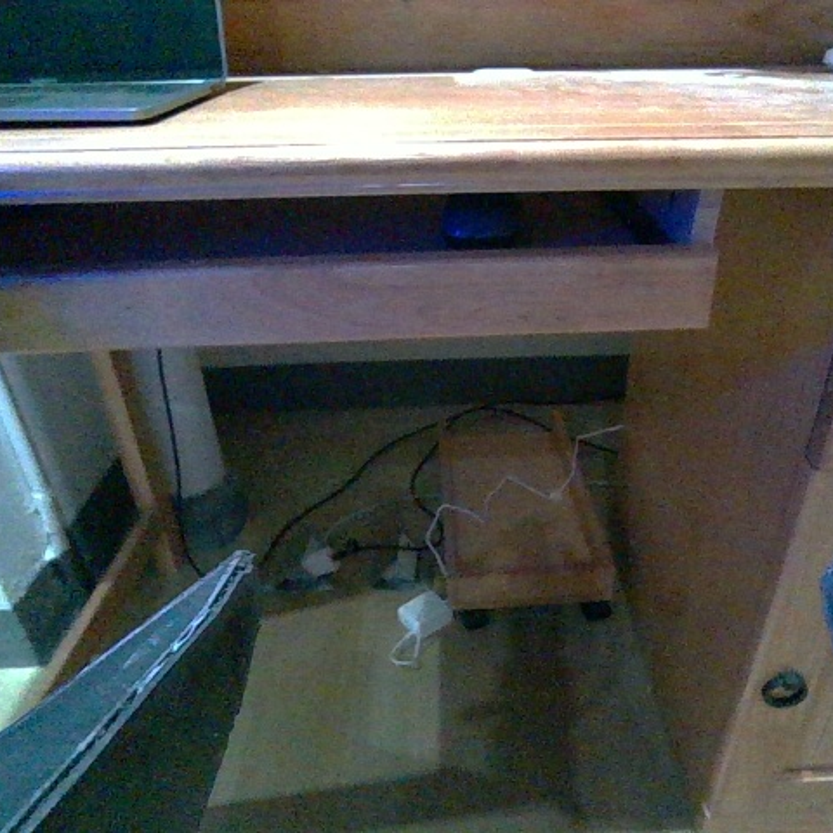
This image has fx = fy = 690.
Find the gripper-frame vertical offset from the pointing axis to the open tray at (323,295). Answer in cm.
6.5 down
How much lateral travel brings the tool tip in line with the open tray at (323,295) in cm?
9.9 left
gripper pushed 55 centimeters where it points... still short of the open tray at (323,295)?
No
